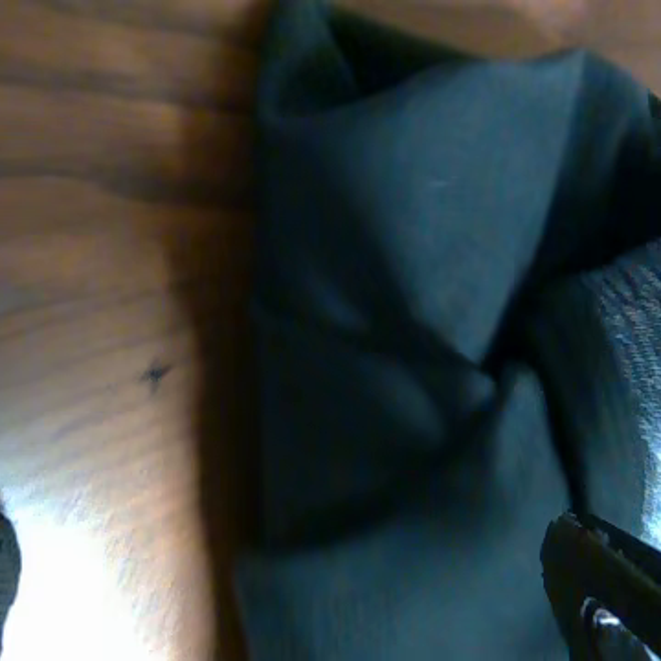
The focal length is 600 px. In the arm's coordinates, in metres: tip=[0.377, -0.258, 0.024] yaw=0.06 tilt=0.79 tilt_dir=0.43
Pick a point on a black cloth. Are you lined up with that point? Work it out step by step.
Black cloth: at (469, 175)
Where the gripper would land if it went straight down: (168, 477)
Offset right in the image ≈ 0.052 m
Offset up in the image ≈ 0.059 m
Image right, in the arm's axes = (cos(yaw), sin(yaw)) = (cos(0.06), sin(0.06)) = (0.998, 0.060)
Image up, in the arm's axes = (-sin(yaw), cos(yaw)) = (-0.060, 0.998)
Move = offset right × image right + offset up × image up = 0.052 × (0.998, 0.060) + 0.059 × (-0.060, 0.998) = (0.048, 0.062) m
Goal = tip + move = (0.377, -0.258) + (0.048, 0.062) = (0.425, -0.196) m
Distance to move = √(0.048² + 0.062²) = 0.078 m
Lined up (within 0.02 m)? 0.078 ≥ 0.02, so no
